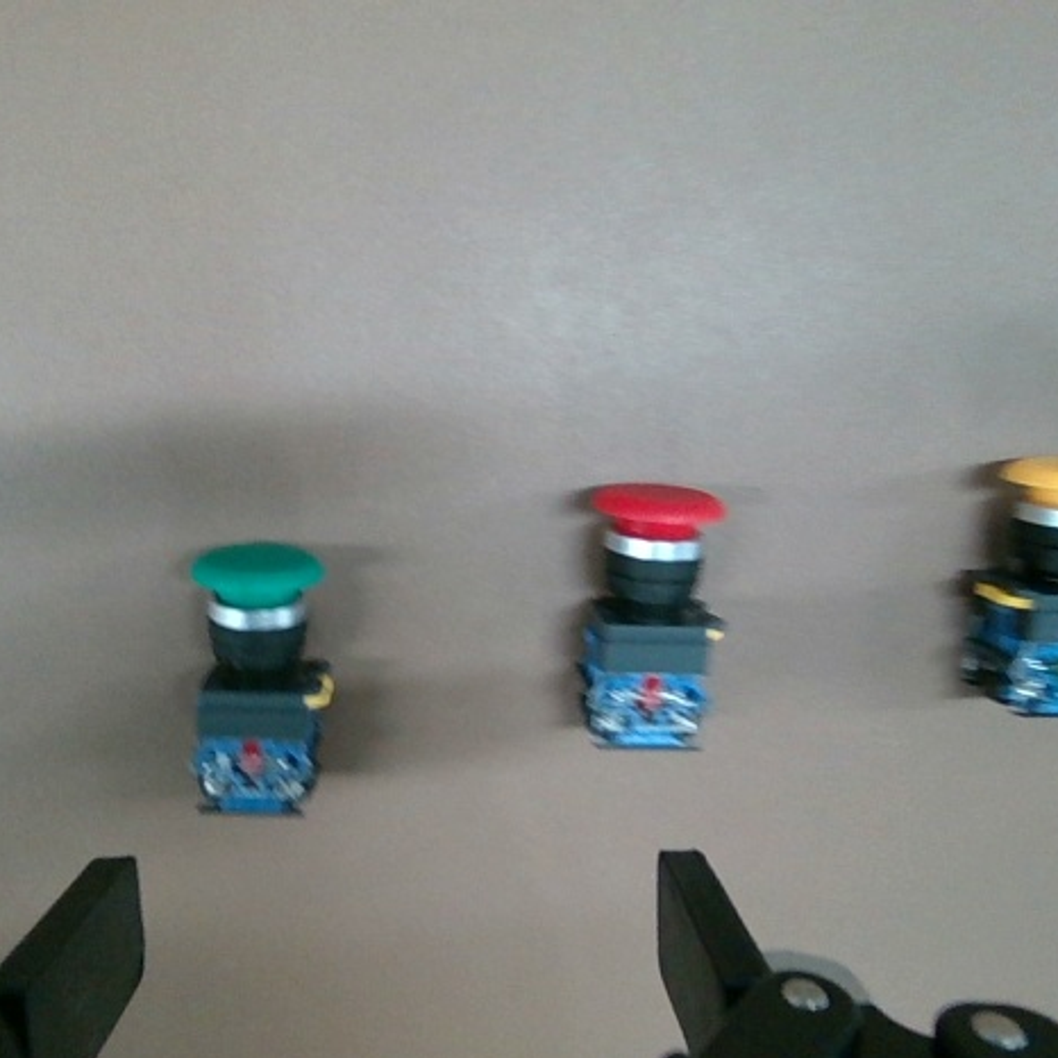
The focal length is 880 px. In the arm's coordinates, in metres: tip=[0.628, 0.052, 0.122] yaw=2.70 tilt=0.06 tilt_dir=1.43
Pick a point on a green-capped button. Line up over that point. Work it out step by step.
Green-capped button: at (262, 573)
Spot straight below the gripper: (413, 667)
Offset right in the image: about -0.041 m
Offset up in the image: about 0.038 m
Image right, in the arm's axes = (cos(yaw), sin(yaw)) = (cos(2.70), sin(2.70)) = (-0.904, 0.427)
Image up, in the arm's axes = (-sin(yaw), cos(yaw)) = (-0.427, -0.904)
Move = offset right * image right + offset up * image up = -0.041 * (-0.904, 0.427) + 0.038 * (-0.427, -0.904) = (0.021, -0.052) m
New position = tip + move = (0.628, 0.052) + (0.021, -0.052) = (0.649, 0.000) m
Distance to move = sqrt(0.021^2 + (-0.052)^2) = 0.056 m
Lined up before the move (within 0.02 m)? 0.056 >= 0.02, so no
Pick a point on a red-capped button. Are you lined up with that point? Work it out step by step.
Red-capped button: at (657, 511)
Spot straight below the gripper: (413, 667)
Offset right in the image: about 0.070 m
Offset up in the image: about 0.055 m
Image right, in the arm's axes = (cos(yaw), sin(yaw)) = (cos(2.70), sin(2.70)) = (-0.904, 0.427)
Image up, in the arm's axes = (-sin(yaw), cos(yaw)) = (-0.427, -0.904)
Move = offset right * image right + offset up * image up = 0.070 * (-0.904, 0.427) + 0.055 * (-0.427, -0.904) = (-0.087, -0.020) m
New position = tip + move = (0.628, 0.052) + (-0.087, -0.020) = (0.541, 0.032) m
Distance to move = sqrt((-0.087)^2 + (-0.020)^2) = 0.089 m
Lined up (within 0.02 m)? 0.089 >= 0.02, so no
